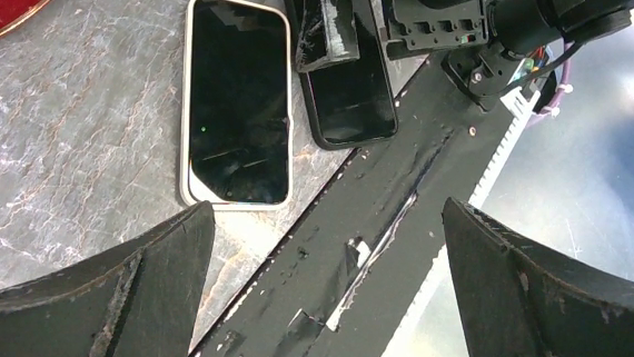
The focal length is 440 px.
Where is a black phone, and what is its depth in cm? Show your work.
Location: (236, 125)
Edge pixels: (235, 209), (242, 0)
Size in the image = √((242 - 235)² + (209 - 0)²) = 209 px
Actual size ≈ 15.0 cm
Depth = focal length × actual size / size in the image = 440 × 15.0 / 209 = 31.6 cm
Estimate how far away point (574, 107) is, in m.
0.509
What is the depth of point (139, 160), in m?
0.273
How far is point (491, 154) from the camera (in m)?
0.424
